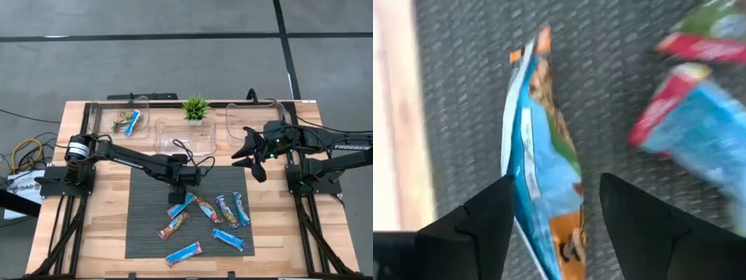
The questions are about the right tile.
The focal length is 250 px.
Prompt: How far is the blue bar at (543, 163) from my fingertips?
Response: 1.3 cm

